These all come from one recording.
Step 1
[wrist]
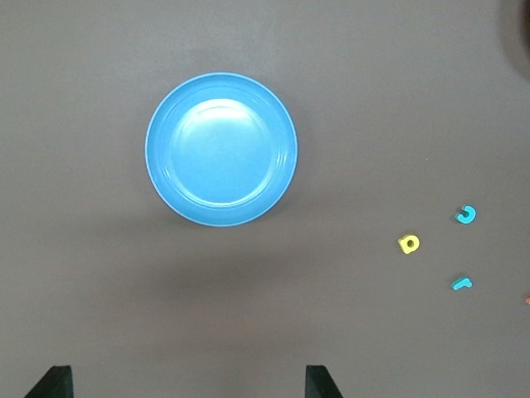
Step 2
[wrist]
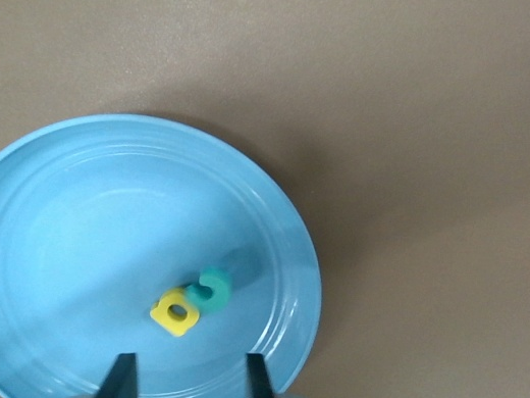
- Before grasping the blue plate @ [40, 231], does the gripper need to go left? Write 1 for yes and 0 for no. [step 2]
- 1
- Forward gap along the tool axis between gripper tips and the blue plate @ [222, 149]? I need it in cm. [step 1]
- 38 cm or so.
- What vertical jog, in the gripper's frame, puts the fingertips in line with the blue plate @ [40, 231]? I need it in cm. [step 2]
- Just 5 cm up.
